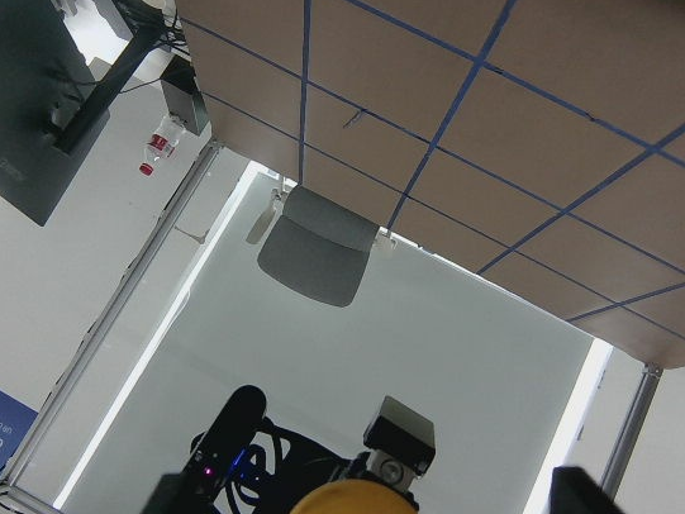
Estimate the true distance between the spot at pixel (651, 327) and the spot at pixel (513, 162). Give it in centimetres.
56.5 cm
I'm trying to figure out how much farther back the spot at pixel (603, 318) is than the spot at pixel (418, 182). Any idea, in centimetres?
17.8 cm
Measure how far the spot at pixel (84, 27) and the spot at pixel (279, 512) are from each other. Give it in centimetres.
146.6 cm
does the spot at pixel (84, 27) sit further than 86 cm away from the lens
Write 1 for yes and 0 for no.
1
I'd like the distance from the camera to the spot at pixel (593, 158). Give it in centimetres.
81.5 cm
